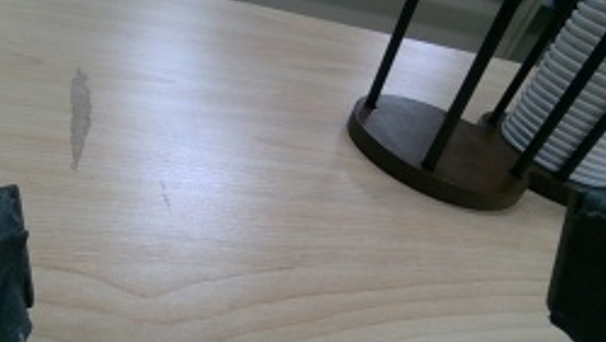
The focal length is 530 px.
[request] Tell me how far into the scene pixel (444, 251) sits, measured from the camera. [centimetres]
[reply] about 24.4cm
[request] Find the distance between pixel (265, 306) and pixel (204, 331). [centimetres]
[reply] about 2.5cm
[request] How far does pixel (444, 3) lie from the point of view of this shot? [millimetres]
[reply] about 1814mm
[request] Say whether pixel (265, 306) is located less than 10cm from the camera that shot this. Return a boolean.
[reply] false
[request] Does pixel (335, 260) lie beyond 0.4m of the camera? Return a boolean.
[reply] false
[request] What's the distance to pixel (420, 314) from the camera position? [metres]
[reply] about 0.200m
